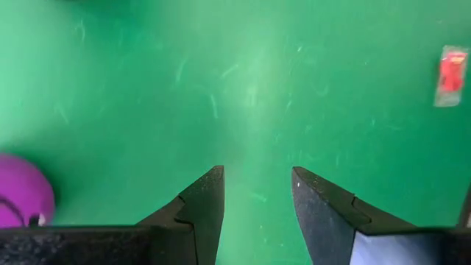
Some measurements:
Relative to the claw's center line in the wrist camera, how far up or down is the purple cup (millimeters)? Roughly is fine.
73 millimeters down
Does the purple cup appear on the left or right relative to the tool tip?
left
Report the distance the purple cup lies ahead of the fingertips along the gripper's heading. Answer in millimeters. Roughly is fine.
92 millimeters
